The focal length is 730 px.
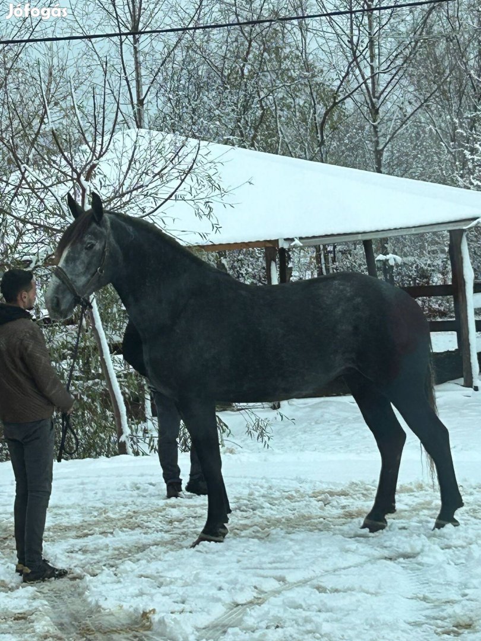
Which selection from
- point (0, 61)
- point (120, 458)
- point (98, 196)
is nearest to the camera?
point (98, 196)

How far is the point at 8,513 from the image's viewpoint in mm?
5746

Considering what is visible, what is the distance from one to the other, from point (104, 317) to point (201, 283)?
4858mm

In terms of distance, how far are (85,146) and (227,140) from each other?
9912 millimetres

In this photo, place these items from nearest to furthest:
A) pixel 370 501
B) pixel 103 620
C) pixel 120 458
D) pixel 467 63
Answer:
pixel 103 620, pixel 370 501, pixel 120 458, pixel 467 63

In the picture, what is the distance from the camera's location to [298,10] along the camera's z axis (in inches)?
923

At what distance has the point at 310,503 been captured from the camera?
18.0ft

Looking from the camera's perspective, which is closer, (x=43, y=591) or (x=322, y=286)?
(x=43, y=591)

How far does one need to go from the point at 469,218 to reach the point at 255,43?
12767 millimetres

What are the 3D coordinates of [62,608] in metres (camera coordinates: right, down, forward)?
(-0.90, 1.45, 3.66)

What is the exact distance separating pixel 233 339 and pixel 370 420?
1.20 m

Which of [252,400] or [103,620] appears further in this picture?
[252,400]

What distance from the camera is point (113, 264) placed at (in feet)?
15.1

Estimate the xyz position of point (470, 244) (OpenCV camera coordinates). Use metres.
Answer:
(7.58, -2.50, 23.94)

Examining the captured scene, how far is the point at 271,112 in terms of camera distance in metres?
21.3

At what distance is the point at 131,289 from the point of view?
4.71 metres

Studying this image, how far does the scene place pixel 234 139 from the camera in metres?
19.9

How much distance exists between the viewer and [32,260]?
862 cm

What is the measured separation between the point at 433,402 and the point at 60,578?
2696mm

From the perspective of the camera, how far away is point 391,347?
4.68 meters

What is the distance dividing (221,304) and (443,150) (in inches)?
1107

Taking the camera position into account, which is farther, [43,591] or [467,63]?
[467,63]

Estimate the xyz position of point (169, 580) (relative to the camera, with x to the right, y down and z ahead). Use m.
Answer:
(-0.38, 1.39, 3.89)
